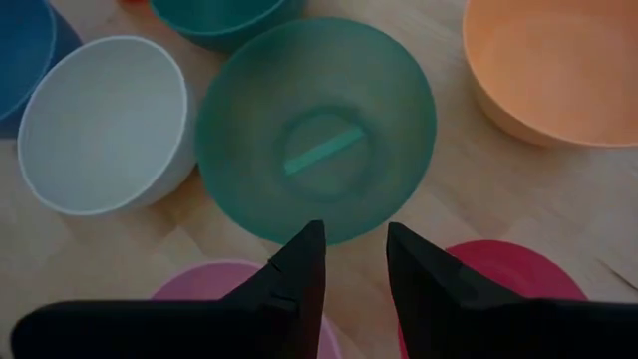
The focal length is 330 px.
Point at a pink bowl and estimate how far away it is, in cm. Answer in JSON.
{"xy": [204, 284], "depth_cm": 22.7}
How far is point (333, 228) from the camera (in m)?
0.243
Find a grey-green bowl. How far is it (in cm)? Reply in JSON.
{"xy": [319, 141], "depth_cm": 28.9}
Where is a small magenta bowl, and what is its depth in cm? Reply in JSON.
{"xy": [513, 269], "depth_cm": 23.3}
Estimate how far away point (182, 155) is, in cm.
25.0
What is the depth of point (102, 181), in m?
0.301
